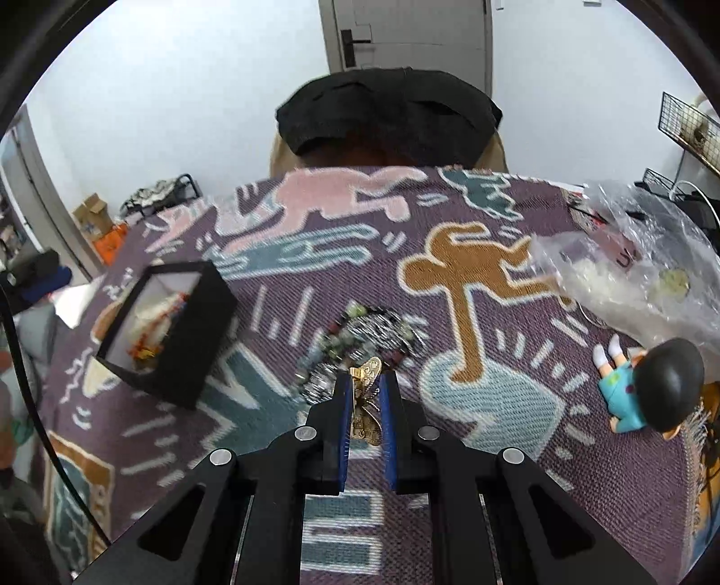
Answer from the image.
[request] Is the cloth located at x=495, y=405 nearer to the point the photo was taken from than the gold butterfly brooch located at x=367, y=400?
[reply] Nope.
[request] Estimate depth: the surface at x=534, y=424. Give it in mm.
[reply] Around 156 millimetres.
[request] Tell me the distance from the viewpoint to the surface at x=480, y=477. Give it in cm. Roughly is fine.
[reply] Around 6 centimetres.
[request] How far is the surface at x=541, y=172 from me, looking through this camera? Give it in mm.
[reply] Around 902 millimetres.
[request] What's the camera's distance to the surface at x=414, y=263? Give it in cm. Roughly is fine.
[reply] Around 26 centimetres.
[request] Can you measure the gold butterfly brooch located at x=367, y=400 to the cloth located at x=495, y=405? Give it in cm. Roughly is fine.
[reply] Around 11 centimetres.
